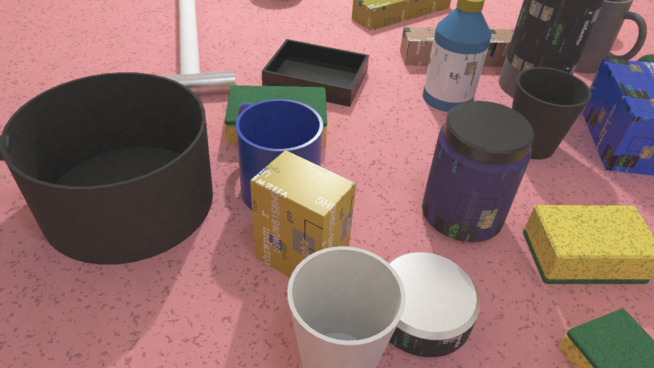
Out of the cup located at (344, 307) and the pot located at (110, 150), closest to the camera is the cup.
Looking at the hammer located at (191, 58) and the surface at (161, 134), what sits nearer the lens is the surface at (161, 134).
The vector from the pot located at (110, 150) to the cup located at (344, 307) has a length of thirty-three centimetres.
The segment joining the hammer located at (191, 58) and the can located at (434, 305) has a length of forty-six centimetres.
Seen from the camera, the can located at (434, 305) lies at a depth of forty-one centimetres.
